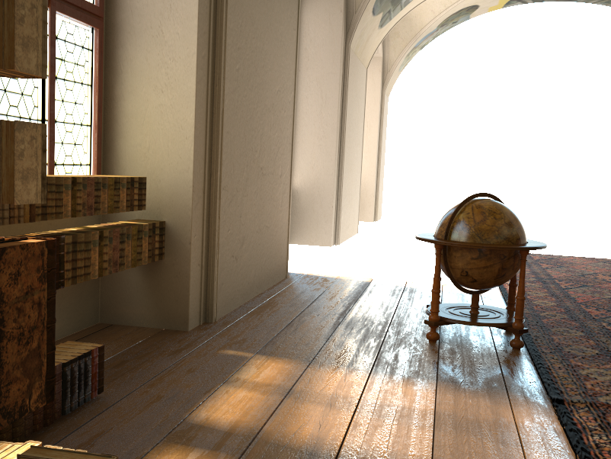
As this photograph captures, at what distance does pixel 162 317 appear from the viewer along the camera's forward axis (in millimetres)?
6463

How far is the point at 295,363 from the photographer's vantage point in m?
5.51

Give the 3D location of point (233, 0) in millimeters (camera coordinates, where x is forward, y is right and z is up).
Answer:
(6800, -713, 2277)

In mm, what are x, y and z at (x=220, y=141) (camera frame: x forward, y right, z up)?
(6695, -831, 863)

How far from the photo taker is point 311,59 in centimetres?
1388

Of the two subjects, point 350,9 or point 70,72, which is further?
point 350,9

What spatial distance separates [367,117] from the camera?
2156 centimetres

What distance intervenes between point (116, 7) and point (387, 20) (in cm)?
1104

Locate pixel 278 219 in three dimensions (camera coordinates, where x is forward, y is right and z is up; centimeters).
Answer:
(917, -36, 14)

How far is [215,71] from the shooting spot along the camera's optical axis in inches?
259

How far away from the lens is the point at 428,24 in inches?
808

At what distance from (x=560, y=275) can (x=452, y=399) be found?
285 inches

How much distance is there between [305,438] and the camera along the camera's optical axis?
156 inches

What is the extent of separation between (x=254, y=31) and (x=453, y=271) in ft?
11.3

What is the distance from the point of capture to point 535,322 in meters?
7.35

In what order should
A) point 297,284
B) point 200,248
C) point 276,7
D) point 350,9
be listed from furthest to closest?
point 350,9 > point 297,284 > point 276,7 > point 200,248

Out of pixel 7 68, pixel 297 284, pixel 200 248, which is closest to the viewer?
pixel 7 68

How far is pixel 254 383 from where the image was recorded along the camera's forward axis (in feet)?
16.3

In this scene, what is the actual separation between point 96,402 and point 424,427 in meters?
2.12

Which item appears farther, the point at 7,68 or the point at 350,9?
the point at 350,9

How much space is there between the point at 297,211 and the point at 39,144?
39.1 ft

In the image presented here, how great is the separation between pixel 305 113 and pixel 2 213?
10342 mm
